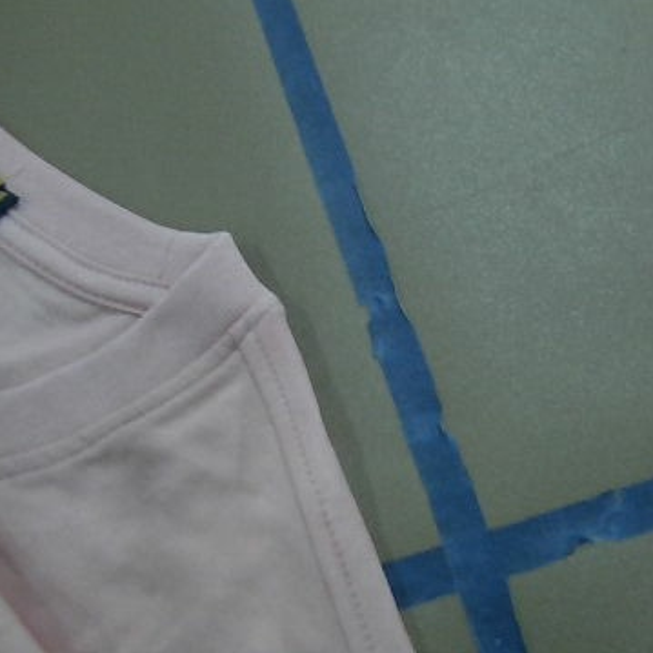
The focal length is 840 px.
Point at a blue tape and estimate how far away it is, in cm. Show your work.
Location: (466, 548)
Edge pixels: (386, 381), (429, 367)
Size in the image = √((429 - 386)² + (381 - 367)²) = 45 px
True size ≈ 1.0 cm
Depth = focal length · true size / size in the image = 840 · 1.0 / 45 = 18.7 cm
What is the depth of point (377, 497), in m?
0.18
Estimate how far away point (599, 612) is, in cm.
16.4
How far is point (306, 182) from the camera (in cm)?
20.5
